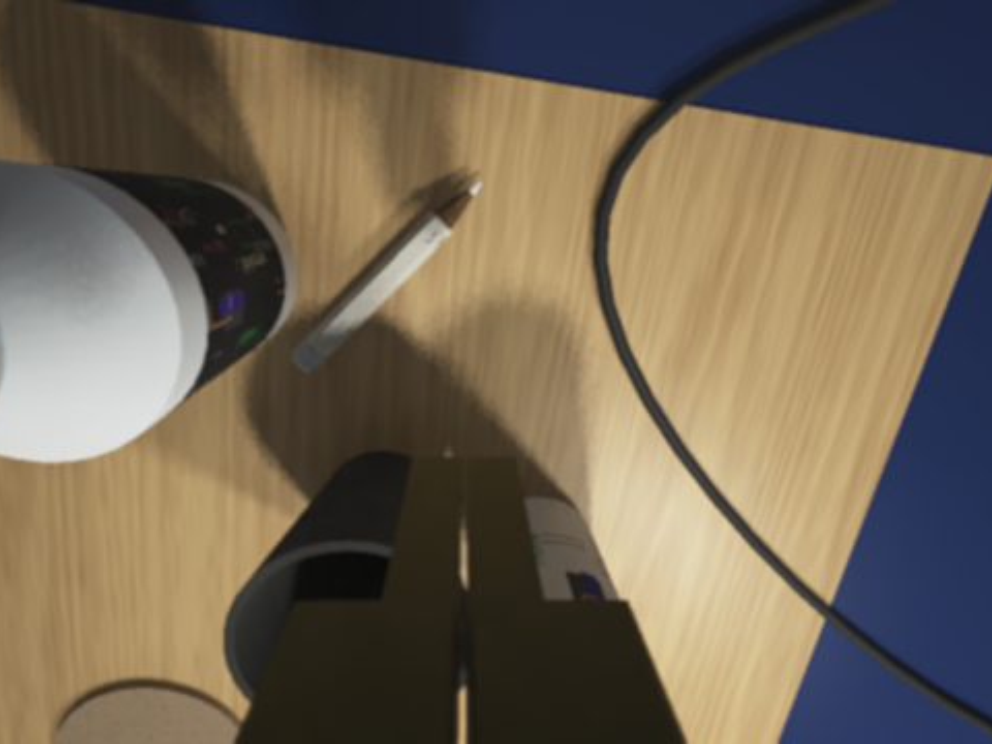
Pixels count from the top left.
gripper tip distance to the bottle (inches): 3.3
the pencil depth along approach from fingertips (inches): 3.1
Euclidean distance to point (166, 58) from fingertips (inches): 6.4
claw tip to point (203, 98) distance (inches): 5.9
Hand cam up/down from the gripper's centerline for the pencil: up
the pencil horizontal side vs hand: left
